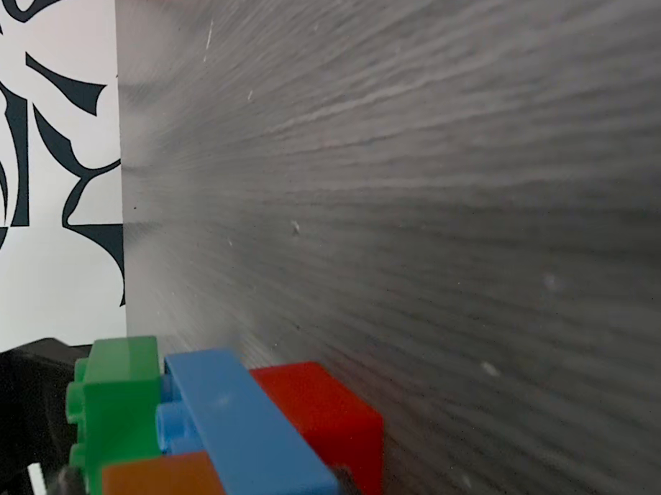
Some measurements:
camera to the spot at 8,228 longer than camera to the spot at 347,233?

Yep

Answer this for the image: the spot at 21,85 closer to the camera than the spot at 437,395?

Nope

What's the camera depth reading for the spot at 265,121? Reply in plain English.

That's 5.9 inches.

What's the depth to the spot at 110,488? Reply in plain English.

Roughly 3.0 inches.

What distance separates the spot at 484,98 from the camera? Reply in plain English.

It's about 3.1 inches away.

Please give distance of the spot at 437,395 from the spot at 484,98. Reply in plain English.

They're about 1.9 inches apart.

